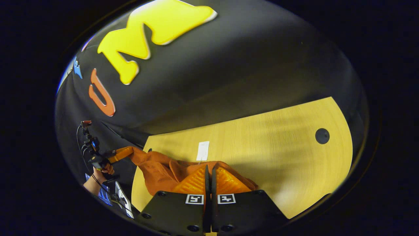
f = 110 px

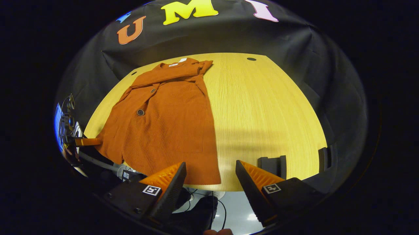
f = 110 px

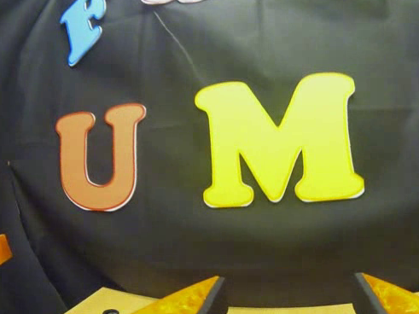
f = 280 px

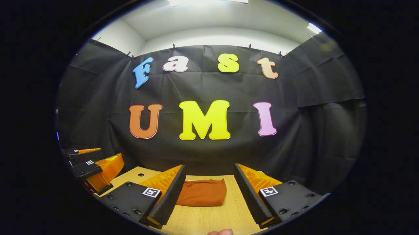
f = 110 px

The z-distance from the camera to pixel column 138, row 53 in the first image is 165 mm.
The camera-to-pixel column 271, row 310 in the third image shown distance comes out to 620 mm.
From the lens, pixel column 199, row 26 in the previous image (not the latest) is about 635 mm away.
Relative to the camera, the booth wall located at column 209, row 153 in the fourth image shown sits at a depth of 720 mm.
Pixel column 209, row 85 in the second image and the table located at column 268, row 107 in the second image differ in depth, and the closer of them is the table located at column 268, row 107 in the second image.
